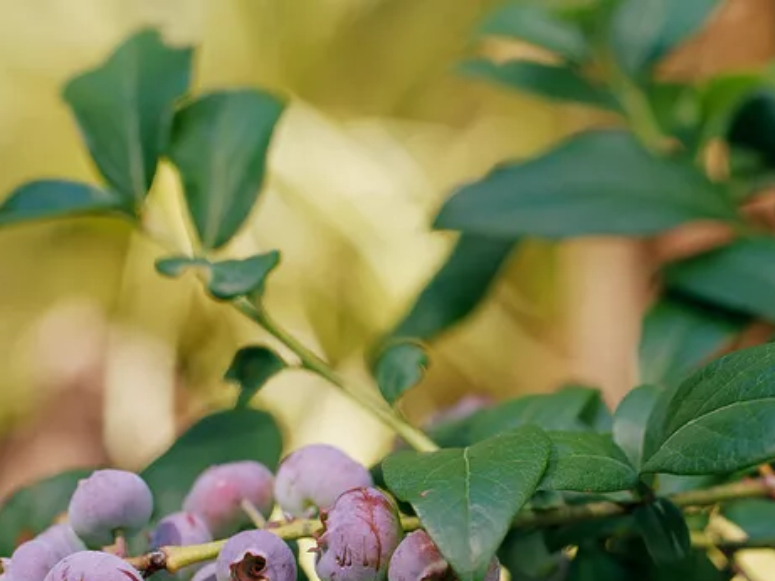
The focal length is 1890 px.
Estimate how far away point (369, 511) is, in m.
0.223
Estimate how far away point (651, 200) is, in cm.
34.2
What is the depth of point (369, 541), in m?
0.222
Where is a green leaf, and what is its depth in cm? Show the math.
Pixel: (585, 193)
Endpoints: (441, 210), (717, 187)
Span in pixels = sqrt((717 - 441)**2 + (210 - 187)**2) = 277 px
Real span ~ 5.0 cm
Distance from the camera = focal length * real span / span in pixels = 1890 * 5.0 / 277 = 34.1 cm
